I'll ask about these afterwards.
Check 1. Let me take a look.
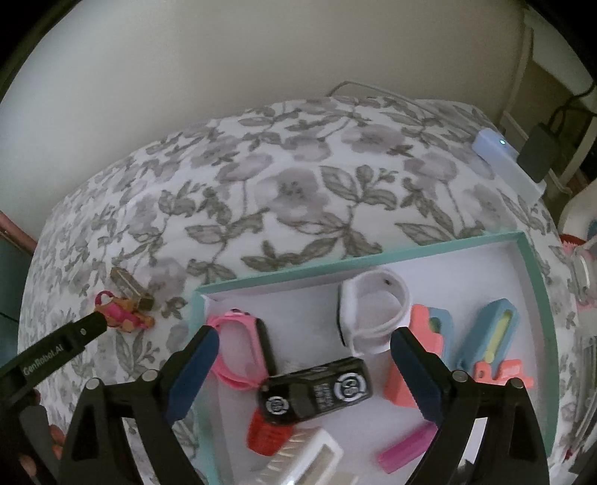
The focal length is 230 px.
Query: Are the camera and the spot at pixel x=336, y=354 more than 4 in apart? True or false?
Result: true
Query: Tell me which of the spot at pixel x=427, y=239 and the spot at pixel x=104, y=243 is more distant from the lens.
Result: the spot at pixel x=104, y=243
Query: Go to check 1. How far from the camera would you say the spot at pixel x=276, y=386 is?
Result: 4.6 in
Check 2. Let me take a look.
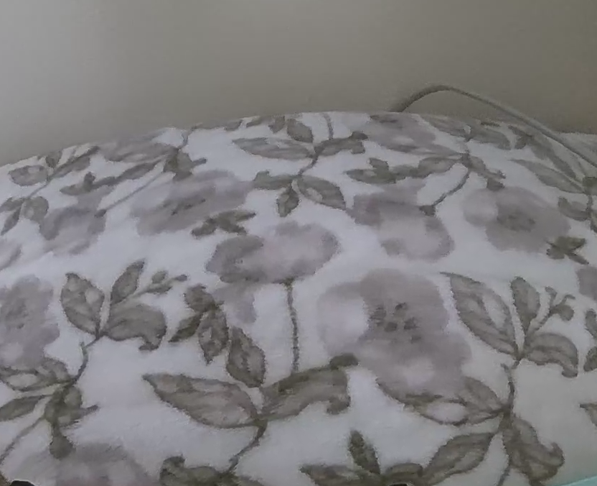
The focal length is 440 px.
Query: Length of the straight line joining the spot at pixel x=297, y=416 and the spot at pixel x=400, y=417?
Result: 1.7 in
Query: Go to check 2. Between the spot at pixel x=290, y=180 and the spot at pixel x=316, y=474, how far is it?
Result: 7.3 in
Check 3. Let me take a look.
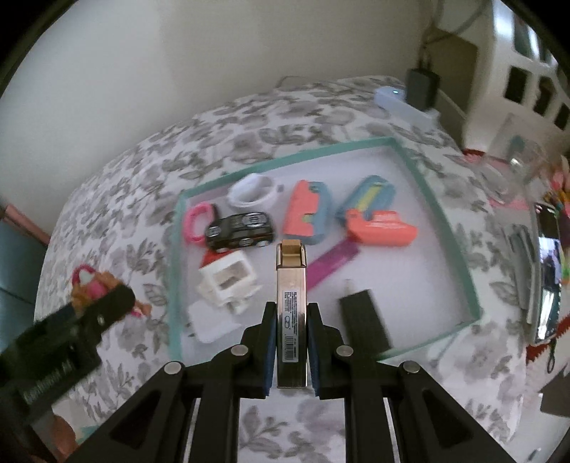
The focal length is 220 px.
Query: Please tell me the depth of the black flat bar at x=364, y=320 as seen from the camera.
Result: 5.8 in
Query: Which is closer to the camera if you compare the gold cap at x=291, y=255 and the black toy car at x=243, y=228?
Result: the gold cap
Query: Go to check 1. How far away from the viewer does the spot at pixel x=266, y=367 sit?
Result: 5.5 in
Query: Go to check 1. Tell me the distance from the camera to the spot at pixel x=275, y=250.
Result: 7.7 in
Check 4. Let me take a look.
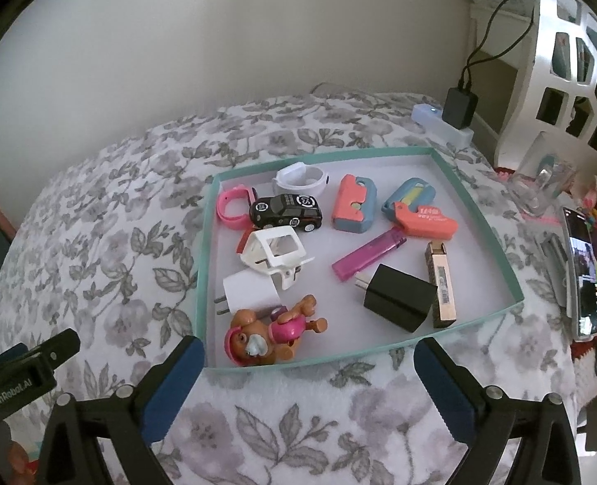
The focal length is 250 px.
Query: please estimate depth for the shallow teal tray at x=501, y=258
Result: 7.6 in
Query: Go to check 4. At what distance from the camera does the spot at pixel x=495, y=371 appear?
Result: 6.1 in
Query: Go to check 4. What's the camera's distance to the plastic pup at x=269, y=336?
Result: 6.8 in
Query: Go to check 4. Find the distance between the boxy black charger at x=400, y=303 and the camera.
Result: 6.7 in
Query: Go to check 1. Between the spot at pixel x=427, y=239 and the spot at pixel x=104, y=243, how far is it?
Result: 16.3 in
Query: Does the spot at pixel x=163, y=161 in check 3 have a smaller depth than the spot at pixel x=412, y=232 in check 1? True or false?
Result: false
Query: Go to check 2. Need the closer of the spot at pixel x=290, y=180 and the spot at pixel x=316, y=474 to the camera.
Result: the spot at pixel x=316, y=474
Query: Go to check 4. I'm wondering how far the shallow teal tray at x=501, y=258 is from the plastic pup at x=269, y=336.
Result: 9.1 in
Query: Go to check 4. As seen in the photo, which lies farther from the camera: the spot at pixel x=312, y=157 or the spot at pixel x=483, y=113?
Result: the spot at pixel x=483, y=113
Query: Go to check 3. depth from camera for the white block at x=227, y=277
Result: 7.6 in
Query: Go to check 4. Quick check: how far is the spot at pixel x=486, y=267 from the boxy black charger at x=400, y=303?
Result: 5.2 in
